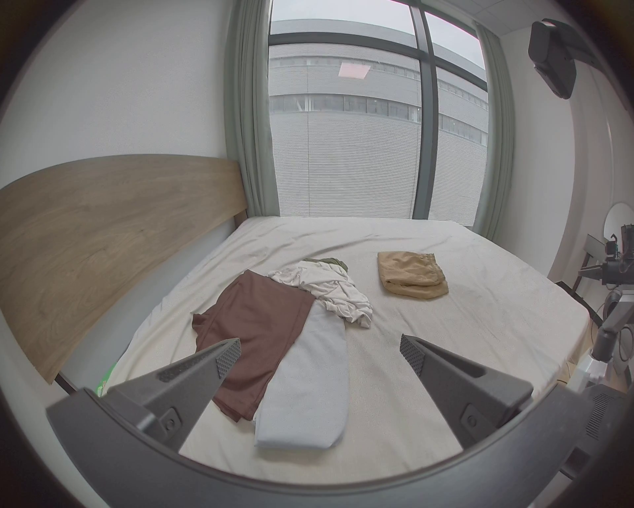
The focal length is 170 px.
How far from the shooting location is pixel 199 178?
0.712 meters

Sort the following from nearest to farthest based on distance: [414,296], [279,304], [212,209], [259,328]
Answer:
[259,328] < [279,304] < [414,296] < [212,209]

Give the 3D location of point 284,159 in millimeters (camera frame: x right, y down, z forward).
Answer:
(-262, -796, 1304)

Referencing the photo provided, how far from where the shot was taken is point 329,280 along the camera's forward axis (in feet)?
1.665

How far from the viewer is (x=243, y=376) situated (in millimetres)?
256

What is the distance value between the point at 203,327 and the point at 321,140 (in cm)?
148.3

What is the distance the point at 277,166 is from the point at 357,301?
1304mm

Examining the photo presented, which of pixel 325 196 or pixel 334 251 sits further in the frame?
pixel 325 196

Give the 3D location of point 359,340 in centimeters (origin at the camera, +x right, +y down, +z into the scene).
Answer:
(10.5, 20.8, 37.6)

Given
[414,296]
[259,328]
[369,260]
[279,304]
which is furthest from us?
[369,260]

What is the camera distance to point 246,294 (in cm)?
42.3

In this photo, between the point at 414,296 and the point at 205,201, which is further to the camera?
the point at 205,201

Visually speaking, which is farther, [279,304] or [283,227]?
[283,227]

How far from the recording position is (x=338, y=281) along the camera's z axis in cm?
51.4

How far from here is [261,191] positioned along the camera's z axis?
1.277 meters

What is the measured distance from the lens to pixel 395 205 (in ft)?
4.935

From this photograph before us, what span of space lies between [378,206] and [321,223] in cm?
65.4

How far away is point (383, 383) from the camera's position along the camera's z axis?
27.3 cm

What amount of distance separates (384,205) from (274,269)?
1281 mm

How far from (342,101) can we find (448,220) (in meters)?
1.510

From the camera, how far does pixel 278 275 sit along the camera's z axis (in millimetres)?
553

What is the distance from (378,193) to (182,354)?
5.431 ft

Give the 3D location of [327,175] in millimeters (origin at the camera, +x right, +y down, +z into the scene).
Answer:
(94, -674, 1378)
